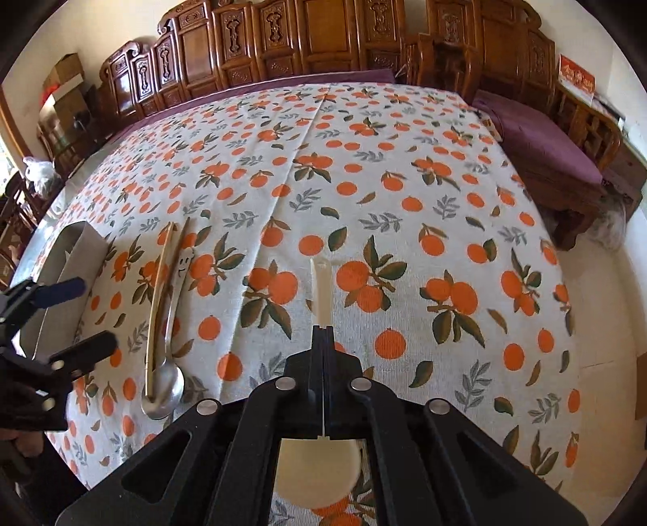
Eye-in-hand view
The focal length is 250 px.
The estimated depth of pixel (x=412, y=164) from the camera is 26cm.
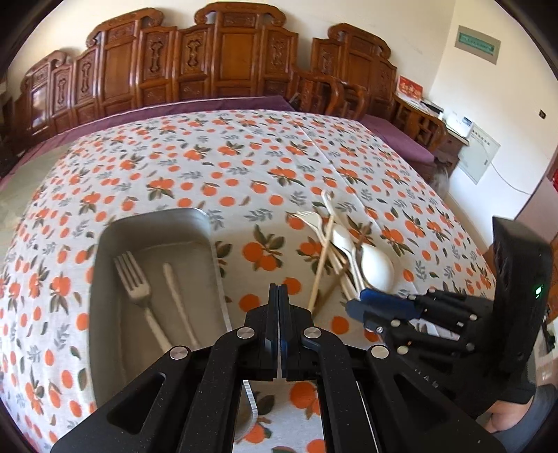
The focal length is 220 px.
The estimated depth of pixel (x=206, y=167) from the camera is 34cm.
